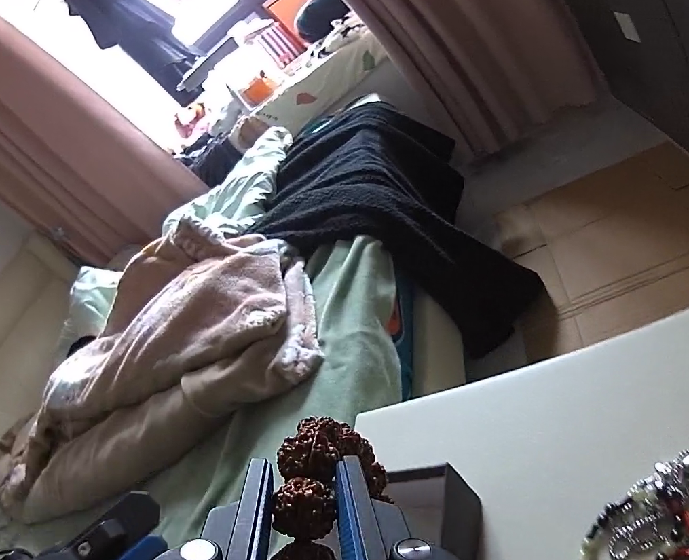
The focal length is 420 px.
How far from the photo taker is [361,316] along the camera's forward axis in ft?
1.662

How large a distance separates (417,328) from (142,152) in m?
1.512

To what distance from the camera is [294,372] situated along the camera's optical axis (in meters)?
0.446

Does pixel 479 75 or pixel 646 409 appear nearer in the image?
pixel 646 409

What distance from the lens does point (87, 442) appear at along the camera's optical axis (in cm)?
55.9

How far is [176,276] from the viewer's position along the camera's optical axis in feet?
2.215

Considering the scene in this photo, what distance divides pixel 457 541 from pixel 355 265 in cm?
43.5

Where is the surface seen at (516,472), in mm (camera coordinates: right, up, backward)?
(114, -117, -231)

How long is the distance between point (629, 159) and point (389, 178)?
0.811 meters

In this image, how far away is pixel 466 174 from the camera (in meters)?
1.505

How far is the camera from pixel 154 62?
1743 mm

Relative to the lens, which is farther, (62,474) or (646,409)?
(62,474)

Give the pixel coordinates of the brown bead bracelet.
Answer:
(305, 509)

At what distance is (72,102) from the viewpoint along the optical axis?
4.713 feet

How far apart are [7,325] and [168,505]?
196.6cm

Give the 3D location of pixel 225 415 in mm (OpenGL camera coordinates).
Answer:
(-141, -158, -464)

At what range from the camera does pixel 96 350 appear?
2.258 ft

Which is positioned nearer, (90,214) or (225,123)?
(90,214)
